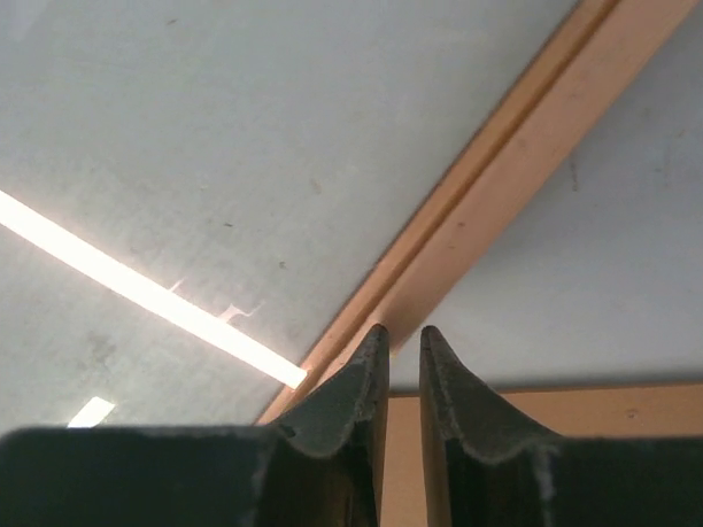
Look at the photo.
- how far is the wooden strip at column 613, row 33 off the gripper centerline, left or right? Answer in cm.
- Right: 5.4 cm.
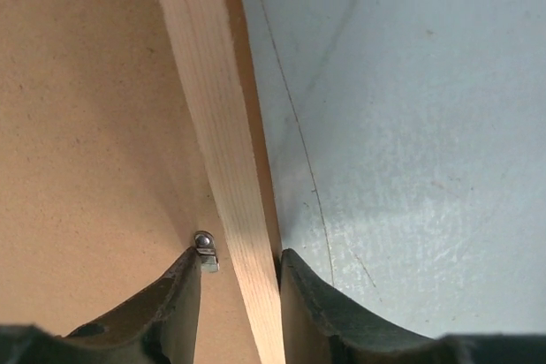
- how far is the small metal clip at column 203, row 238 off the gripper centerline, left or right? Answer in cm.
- Left: 1.4 cm.
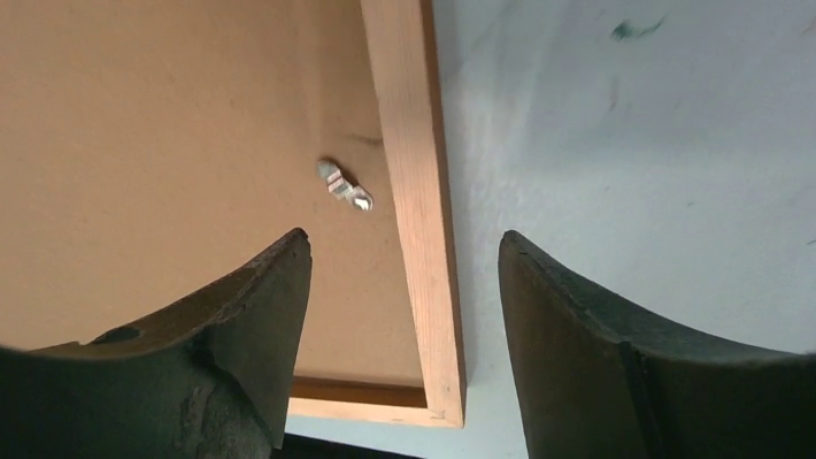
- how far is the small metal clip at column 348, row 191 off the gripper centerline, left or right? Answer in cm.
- Left: 1.9 cm.
